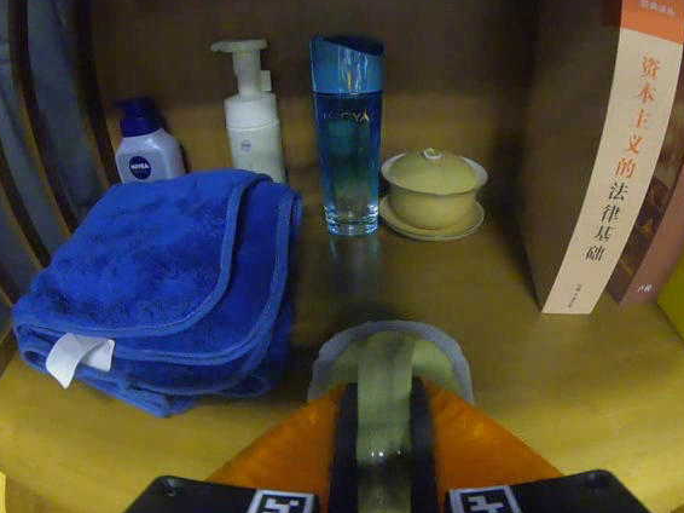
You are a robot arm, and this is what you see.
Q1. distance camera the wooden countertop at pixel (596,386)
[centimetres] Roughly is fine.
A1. 20 cm

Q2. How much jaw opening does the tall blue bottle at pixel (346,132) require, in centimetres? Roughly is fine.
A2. 5 cm

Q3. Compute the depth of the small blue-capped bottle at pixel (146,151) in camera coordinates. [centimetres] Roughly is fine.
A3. 32 cm

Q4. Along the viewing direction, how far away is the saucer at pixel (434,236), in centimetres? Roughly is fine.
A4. 33 cm

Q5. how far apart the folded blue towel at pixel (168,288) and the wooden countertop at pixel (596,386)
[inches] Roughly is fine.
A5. 10 in

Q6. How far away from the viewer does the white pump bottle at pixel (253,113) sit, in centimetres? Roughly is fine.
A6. 31 cm

